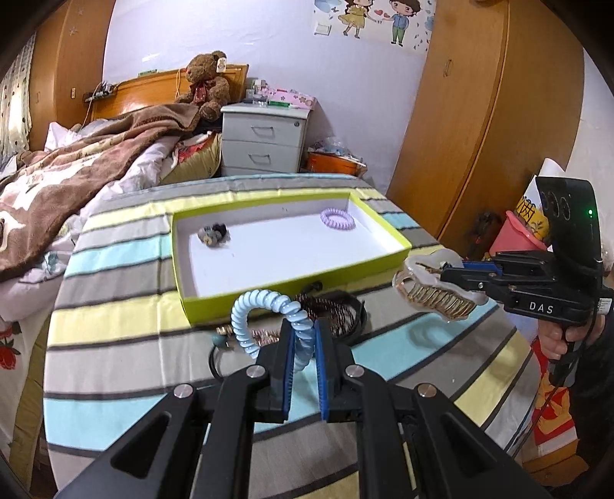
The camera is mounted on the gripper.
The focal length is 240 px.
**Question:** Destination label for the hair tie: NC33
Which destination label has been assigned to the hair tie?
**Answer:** The destination label assigned to the hair tie is NC33.

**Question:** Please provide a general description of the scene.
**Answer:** The photo shows a bedroom in which a table with a striped covering holds a shallow box and several hair accessories. A gripper is in the foreground, and a hand at the right holds another gripper-like device. An unmade bed, a teddy bear, a bedside cabinet and wooden wardrobes are visible in the background.

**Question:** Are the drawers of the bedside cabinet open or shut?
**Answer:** They are shut.

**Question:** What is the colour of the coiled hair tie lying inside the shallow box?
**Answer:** Light purple.

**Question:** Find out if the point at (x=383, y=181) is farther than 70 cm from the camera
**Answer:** Yep

